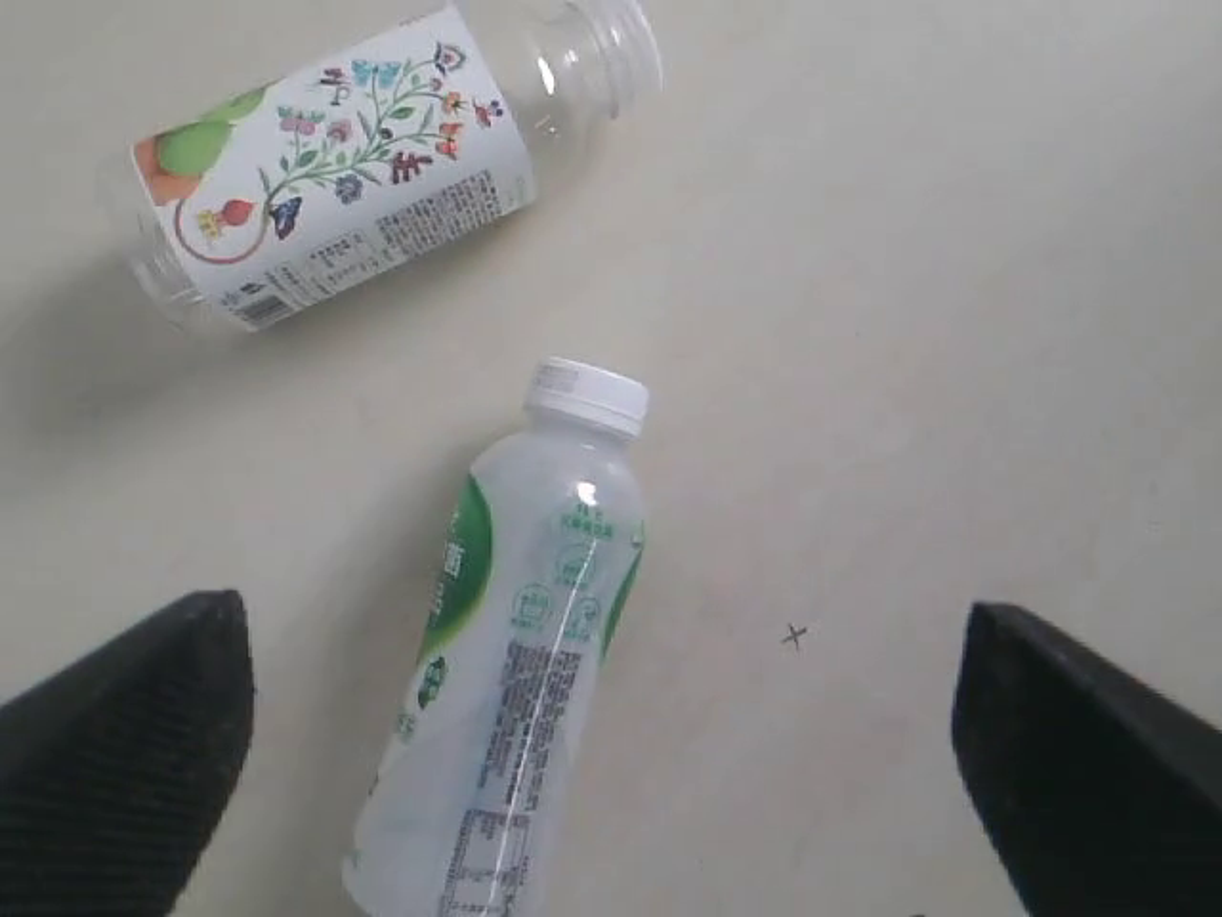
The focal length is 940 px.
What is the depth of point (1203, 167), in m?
0.365
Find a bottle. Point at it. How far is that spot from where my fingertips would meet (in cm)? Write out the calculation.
Where the fingertips would meet: pixel (620, 666), depth ≈ 12.0 cm
Bottle: pixel (455, 826), depth ≈ 27.3 cm
Ahead = object depth − fingertip depth = 27.3 − 12.0 = 15.3 cm
Right of the fingertips ≈ -4.5 cm
Down from the fingertips ≈ 8.6 cm
Distance = √(ahead² + right² + down²) = √(15.3² + (-4.5)² + 8.6²) = 18.1 cm
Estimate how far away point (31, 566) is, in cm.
33.5
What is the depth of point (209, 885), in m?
0.328
